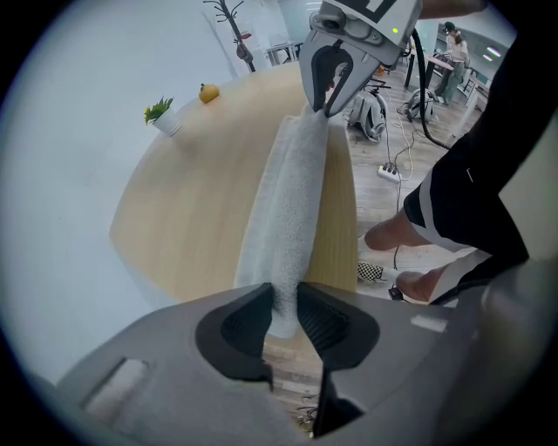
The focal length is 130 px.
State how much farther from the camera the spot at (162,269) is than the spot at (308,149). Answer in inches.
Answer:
1.0 in
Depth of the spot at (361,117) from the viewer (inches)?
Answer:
34.8 in
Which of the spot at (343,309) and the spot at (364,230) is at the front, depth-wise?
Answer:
the spot at (343,309)
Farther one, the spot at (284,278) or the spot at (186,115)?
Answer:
the spot at (186,115)
